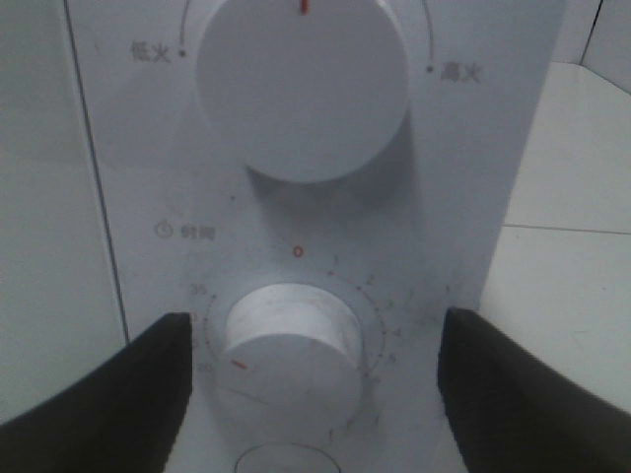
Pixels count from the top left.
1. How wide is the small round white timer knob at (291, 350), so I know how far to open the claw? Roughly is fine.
3 centimeters
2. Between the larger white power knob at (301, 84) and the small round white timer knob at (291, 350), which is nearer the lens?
the larger white power knob
